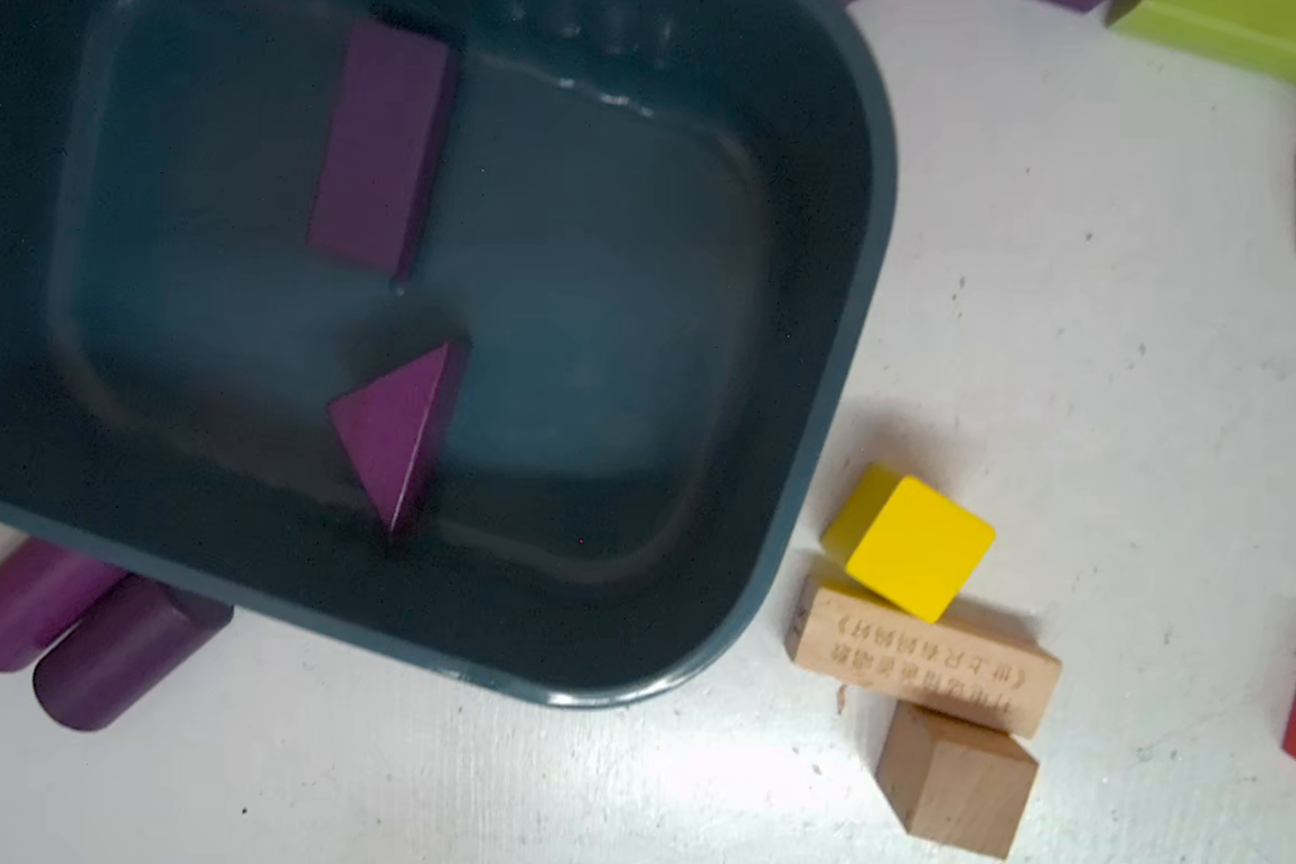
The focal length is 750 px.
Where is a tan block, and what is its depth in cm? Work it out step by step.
Pixel: (984, 678)
Edges: (796, 619), (1048, 699)
Size in the image = √((1048 - 796)² + (699 - 619)²) = 264 px
Real size ≈ 7.7 cm
Distance = focal length · real size / size in the image = 750 · 7.7 / 264 = 21.9 cm
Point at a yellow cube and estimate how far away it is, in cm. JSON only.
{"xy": [909, 543], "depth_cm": 20.4}
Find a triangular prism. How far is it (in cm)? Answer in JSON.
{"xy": [386, 418], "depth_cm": 21.0}
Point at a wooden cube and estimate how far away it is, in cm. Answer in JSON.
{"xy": [954, 771], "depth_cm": 21.3}
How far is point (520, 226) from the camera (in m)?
0.23
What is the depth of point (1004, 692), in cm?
22.4
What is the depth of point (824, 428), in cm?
16.8
